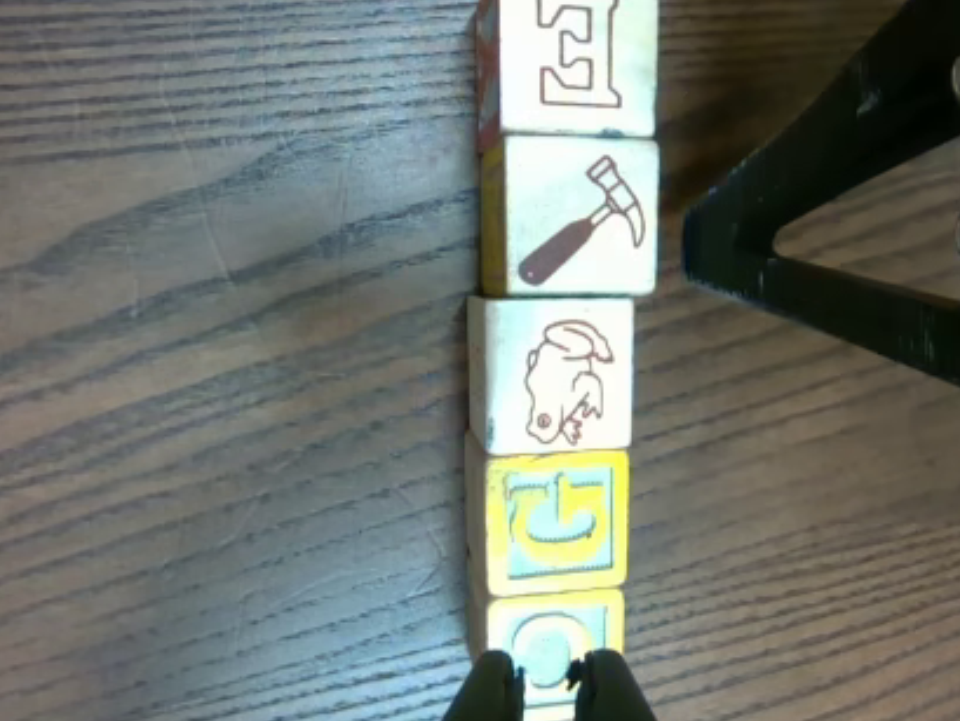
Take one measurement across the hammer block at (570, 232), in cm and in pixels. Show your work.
Actual size: about 2.8 cm
Edge pixels: (570, 137), (570, 294)
Size in pixels = 294 - 137 = 157 px
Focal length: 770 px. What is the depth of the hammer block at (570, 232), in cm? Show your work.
Depth = focal length * actual size / size in pixels = 770 * 2.8 / 157 = 13.7 cm
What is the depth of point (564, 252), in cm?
14.2
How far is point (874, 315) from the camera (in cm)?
11.6
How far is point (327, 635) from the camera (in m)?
0.177
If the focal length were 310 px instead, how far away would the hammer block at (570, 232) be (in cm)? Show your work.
Depth = focal length * actual size / size in pixels = 310 * 2.8 / 157 = 5.5 cm
